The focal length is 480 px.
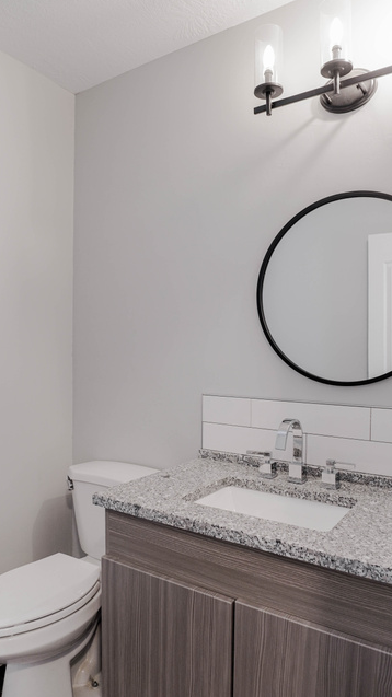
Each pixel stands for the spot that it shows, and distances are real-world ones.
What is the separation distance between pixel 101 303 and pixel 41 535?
1050mm

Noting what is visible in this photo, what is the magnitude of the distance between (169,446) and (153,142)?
1.24m

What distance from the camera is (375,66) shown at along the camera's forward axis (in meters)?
1.49

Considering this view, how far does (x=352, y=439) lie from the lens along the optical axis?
149 cm

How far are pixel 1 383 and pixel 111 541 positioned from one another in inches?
35.2

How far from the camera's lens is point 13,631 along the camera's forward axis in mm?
1355

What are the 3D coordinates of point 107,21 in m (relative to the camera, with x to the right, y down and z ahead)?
(-0.32, -1.18, 1.75)

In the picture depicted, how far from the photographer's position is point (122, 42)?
6.13 feet

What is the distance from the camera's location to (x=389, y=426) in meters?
1.43

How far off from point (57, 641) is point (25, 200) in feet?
5.40

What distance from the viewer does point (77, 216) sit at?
2228mm

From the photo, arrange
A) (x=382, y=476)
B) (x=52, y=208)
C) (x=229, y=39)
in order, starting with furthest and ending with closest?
(x=52, y=208)
(x=229, y=39)
(x=382, y=476)

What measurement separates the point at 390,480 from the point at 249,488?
1.39 feet

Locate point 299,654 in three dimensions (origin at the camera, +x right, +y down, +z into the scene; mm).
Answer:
(219, 650, 1002)

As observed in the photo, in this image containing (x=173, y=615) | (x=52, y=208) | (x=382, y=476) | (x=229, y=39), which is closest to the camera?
(x=173, y=615)

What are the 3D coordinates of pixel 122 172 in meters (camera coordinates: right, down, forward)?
(-0.32, -0.75, 2.07)

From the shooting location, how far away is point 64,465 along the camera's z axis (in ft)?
7.23

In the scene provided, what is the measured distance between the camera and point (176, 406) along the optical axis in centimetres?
190

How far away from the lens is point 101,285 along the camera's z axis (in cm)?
213

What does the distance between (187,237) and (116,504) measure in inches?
41.2

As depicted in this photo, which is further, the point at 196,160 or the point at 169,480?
the point at 196,160

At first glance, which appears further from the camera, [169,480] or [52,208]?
[52,208]

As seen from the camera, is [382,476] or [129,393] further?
[129,393]
